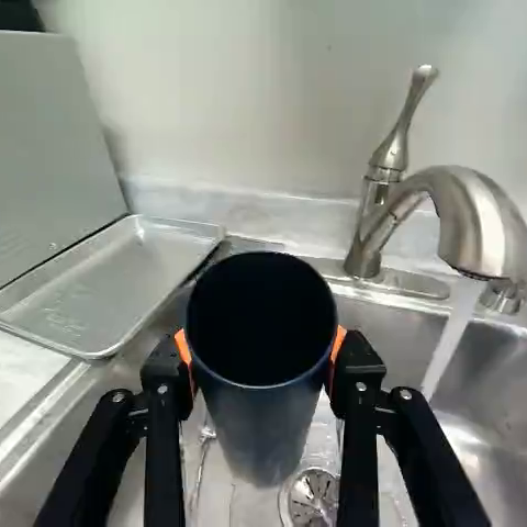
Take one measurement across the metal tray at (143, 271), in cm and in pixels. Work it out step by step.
Actual size ~ 33.7 cm
Edges: (26, 339), (220, 227)
Apparent size = sqrt((220 - 26)**2 + (339 - 227)**2) = 224 px
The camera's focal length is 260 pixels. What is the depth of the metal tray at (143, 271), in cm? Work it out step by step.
Depth = focal length * actual size / apparent size = 260 * 33.7 / 224 = 39.1 cm
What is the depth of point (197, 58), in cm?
41.3
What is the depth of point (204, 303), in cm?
15.1
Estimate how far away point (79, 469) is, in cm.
9.0
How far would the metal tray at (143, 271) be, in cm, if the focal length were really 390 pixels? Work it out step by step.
Depth = focal length * actual size / apparent size = 390 * 33.7 / 224 = 58.7 cm
